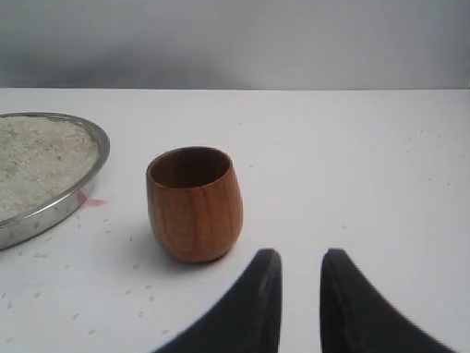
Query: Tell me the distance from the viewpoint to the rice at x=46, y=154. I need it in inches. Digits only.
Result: 19.6
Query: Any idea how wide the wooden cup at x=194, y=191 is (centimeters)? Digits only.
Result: 7.3
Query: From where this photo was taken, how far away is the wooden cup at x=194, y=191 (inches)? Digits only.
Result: 13.4
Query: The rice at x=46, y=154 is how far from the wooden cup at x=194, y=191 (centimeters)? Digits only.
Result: 25.3
